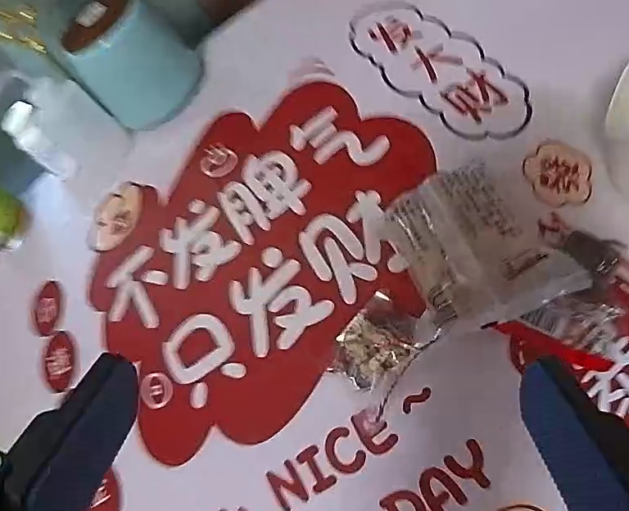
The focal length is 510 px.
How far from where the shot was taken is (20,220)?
532mm

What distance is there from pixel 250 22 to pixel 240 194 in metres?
0.240

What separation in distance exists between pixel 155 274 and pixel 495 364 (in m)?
0.287

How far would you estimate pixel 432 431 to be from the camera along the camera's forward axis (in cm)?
28.9

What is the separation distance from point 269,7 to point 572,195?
0.403 m

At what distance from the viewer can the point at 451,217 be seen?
29.3cm

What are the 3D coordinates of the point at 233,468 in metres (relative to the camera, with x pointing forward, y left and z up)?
(0.326, 0.057, -0.149)

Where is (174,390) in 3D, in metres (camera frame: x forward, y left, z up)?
(0.370, 0.108, -0.105)

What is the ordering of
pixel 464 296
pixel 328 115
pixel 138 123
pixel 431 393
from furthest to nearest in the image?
pixel 138 123 → pixel 328 115 → pixel 431 393 → pixel 464 296

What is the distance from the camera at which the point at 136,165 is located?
499 mm

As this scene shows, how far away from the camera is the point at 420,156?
372 millimetres

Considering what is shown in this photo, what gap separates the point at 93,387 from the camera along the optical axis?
0.094 meters

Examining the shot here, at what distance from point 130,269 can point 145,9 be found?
0.830 feet

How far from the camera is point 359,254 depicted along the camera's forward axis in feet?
1.175

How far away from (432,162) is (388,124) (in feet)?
0.184

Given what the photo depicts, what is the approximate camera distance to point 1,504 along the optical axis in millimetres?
64

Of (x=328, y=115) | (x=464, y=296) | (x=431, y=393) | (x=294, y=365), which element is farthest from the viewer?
(x=328, y=115)

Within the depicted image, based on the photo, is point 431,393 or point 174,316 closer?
point 431,393

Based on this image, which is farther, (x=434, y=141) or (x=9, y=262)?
(x=9, y=262)

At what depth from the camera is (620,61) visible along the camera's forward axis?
0.335m

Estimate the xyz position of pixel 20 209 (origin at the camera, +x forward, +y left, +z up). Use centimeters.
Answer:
(53.8, 35.8, 5.1)

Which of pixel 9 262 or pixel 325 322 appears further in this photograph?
pixel 9 262

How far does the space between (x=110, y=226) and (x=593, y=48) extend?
0.478 m
